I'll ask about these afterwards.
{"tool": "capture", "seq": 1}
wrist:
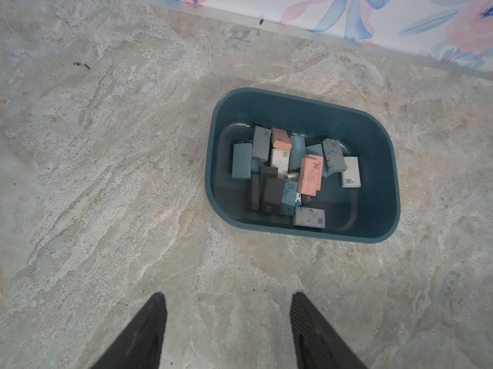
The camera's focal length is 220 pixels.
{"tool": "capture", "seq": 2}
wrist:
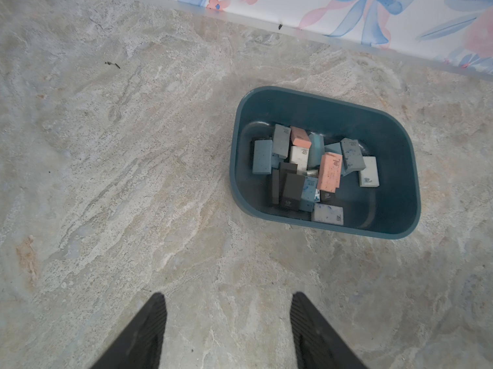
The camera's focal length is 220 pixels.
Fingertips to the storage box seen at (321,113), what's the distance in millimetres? Roughly 289 millimeters
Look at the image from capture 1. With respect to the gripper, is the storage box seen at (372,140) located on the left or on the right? Right
